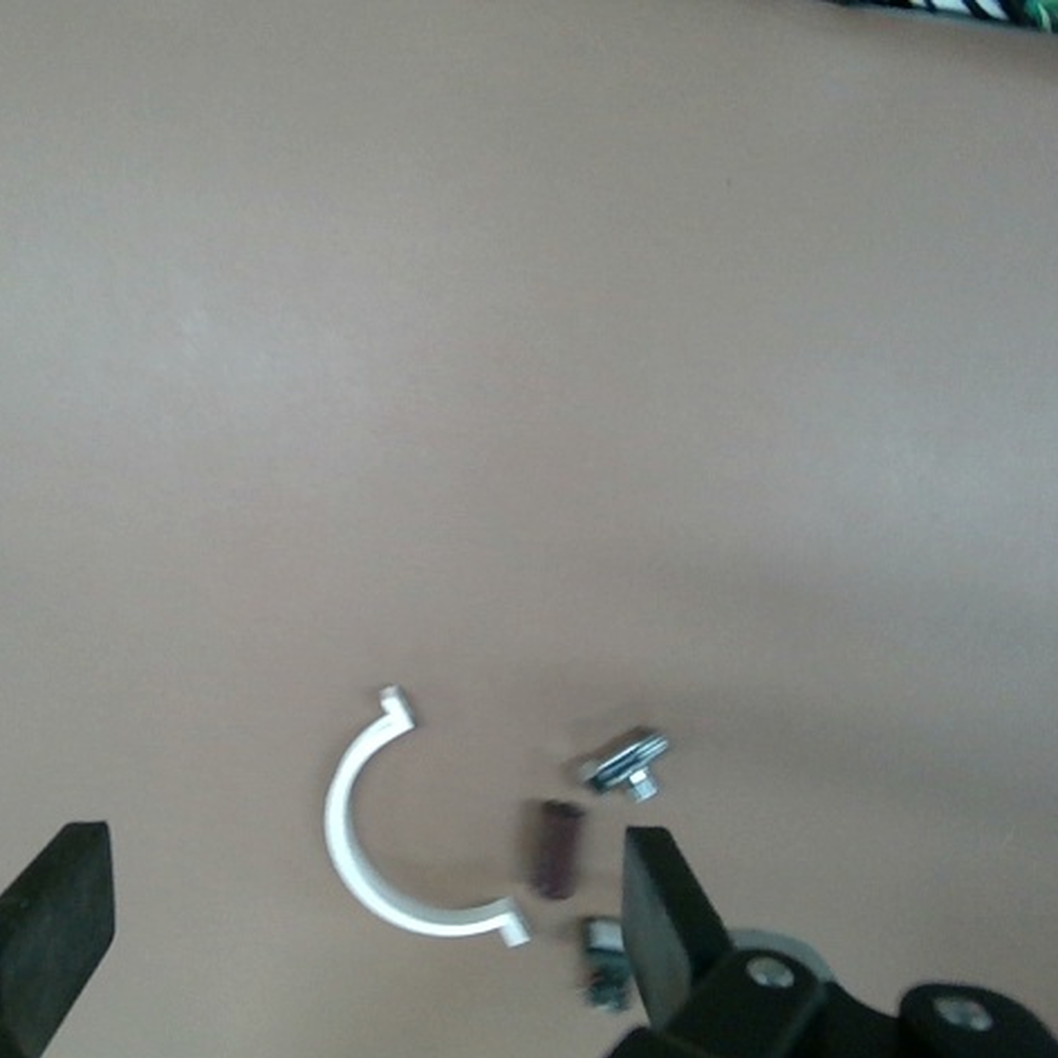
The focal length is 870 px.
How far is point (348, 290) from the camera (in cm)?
57.9
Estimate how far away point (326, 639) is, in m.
0.61
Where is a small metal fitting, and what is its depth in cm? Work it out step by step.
Location: (626, 760)
Opposite edges: (616, 788), (631, 731)
Size in the image = sqrt((631 - 616)**2 + (788 - 731)**2) = 59 px
Physical size ~ 4.0 cm
Depth = focal length * physical size / size in the image = 870 * 4.0 / 59 = 59.0 cm
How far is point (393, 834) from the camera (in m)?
0.62
